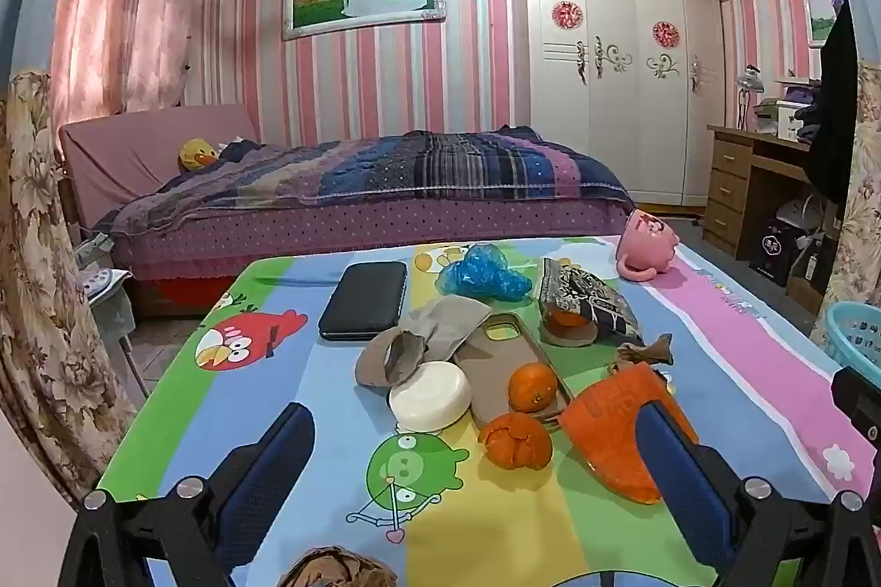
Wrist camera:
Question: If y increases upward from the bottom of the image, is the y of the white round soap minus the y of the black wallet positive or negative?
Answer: negative

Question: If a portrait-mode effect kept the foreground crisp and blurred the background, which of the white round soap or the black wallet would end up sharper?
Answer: the white round soap

